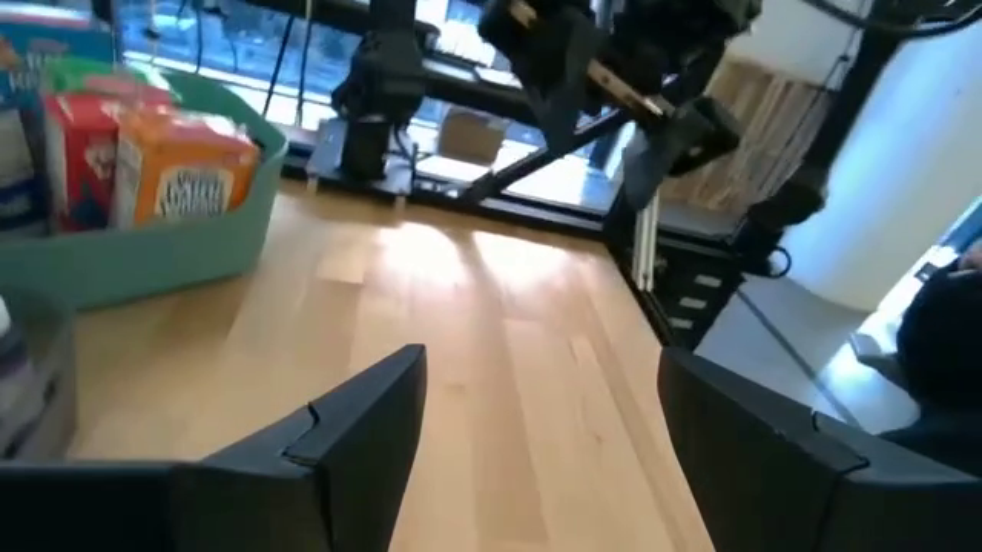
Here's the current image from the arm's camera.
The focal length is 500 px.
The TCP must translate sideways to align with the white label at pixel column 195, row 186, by 23.0 centimetres to the left.
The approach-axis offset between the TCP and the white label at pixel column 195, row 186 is 26.4 centimetres.
